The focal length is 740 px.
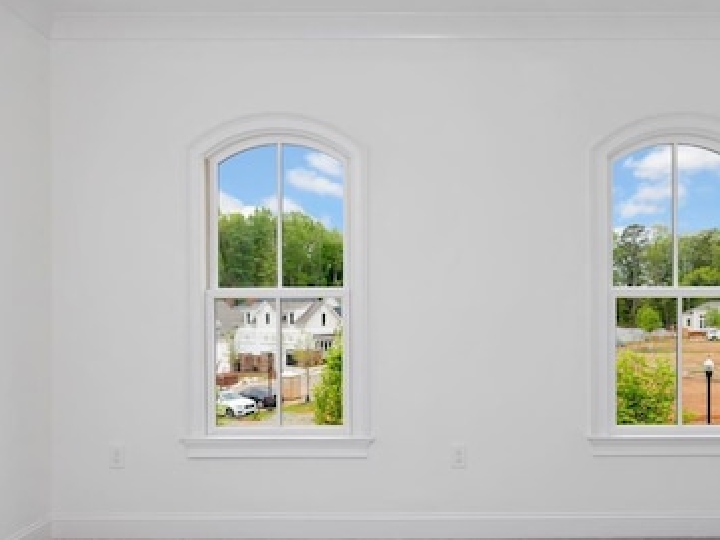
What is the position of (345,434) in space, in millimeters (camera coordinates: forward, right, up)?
(4195, -79, -939)

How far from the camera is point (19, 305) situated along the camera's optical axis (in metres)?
3.98

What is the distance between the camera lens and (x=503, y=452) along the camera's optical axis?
4113 mm

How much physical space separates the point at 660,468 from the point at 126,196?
339 centimetres

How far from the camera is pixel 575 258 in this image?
4.17m

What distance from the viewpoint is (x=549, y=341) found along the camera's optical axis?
163 inches

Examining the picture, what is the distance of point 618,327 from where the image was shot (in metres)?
4.20

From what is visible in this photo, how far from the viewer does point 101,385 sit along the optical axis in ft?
14.0

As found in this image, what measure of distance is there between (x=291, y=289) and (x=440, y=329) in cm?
89

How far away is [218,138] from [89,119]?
73 cm

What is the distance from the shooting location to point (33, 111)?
165 inches

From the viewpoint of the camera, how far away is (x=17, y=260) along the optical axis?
3975 mm

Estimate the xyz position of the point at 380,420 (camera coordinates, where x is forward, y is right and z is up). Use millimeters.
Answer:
(4167, 116, -854)

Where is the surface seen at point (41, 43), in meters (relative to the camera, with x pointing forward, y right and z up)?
(4.29, -1.74, 1.23)

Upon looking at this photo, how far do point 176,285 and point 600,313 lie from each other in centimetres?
240

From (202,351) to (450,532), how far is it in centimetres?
174

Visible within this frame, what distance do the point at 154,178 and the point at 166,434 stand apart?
145 cm

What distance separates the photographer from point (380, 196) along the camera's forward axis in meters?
4.26
